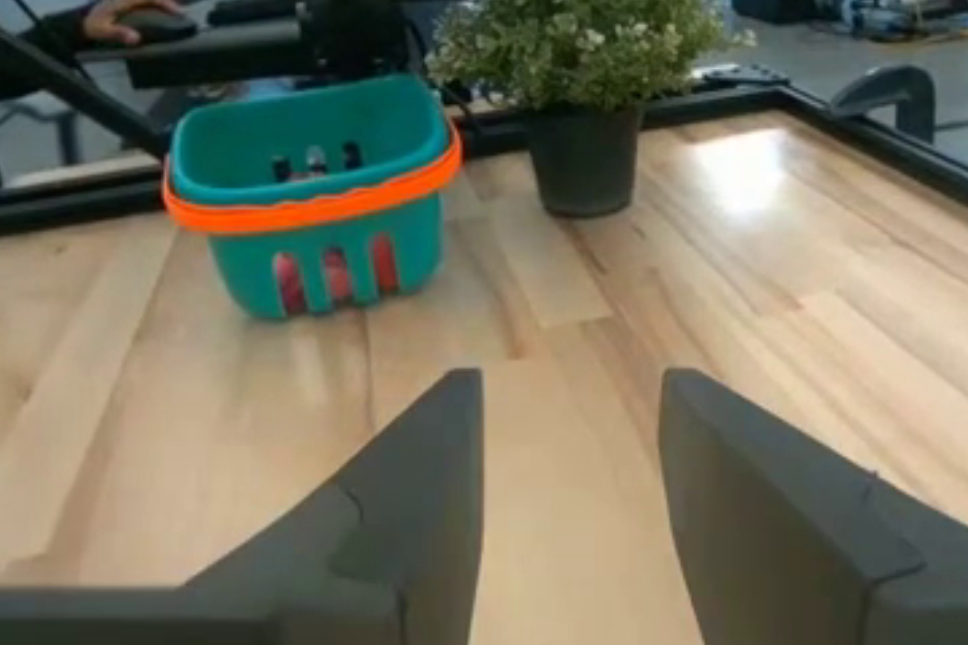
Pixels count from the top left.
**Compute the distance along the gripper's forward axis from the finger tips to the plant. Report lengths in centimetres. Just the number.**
42.6

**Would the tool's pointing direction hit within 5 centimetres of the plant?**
yes

